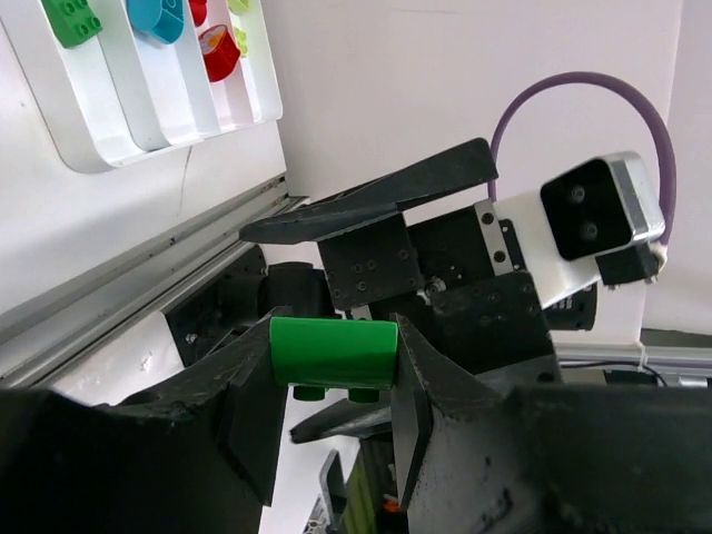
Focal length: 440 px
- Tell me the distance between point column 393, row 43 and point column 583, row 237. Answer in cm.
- Roughly 53.8 centimeters in a straight line.
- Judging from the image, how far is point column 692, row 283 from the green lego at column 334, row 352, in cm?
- It comes to 75.9 centimeters.
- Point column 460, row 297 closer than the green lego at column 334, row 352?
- nope
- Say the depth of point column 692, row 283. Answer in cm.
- Estimated at 66.0 centimeters.
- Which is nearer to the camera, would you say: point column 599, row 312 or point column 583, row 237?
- Looks like point column 583, row 237.
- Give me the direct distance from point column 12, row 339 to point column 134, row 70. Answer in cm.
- My estimate is 24.6 centimeters.
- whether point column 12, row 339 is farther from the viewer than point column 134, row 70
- nope
